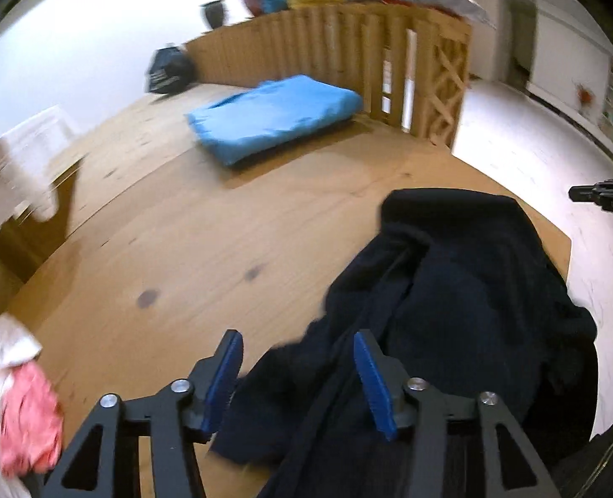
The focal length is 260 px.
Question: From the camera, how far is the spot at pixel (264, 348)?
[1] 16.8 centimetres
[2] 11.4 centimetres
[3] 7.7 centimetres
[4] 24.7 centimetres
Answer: [4] 24.7 centimetres

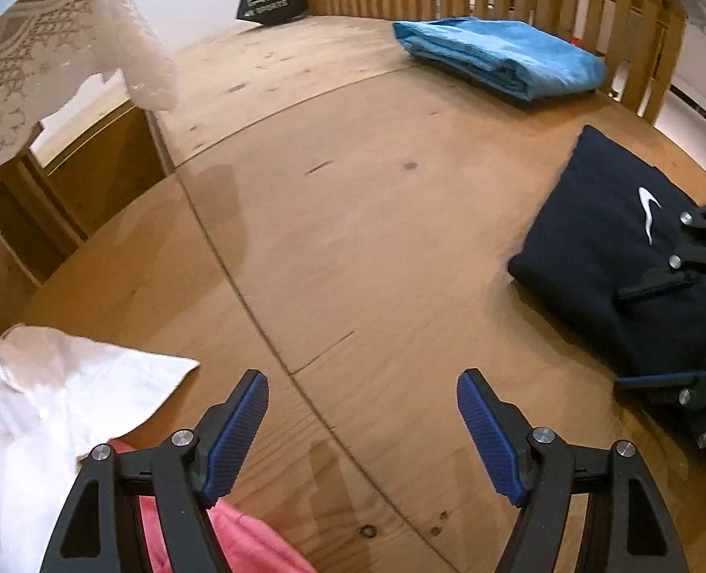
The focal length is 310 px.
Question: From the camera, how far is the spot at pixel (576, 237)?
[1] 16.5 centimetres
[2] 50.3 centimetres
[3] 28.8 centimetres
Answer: [1] 16.5 centimetres

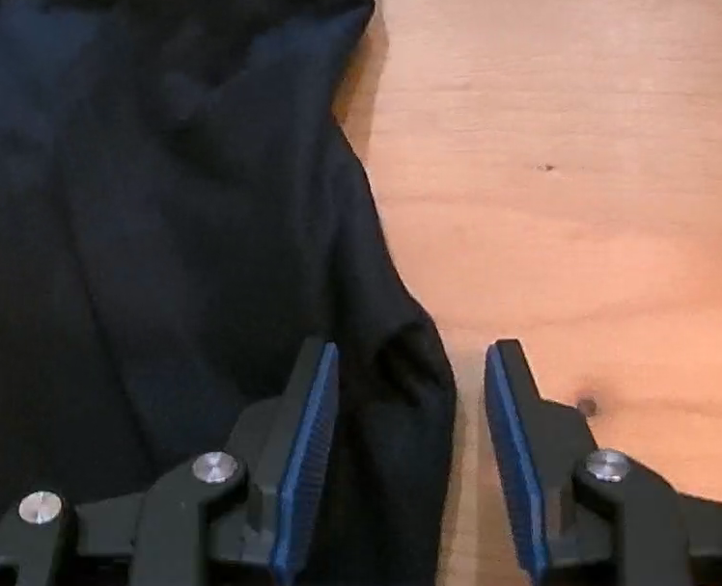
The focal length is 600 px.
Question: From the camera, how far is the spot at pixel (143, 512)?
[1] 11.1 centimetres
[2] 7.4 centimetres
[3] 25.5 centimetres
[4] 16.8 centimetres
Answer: [2] 7.4 centimetres

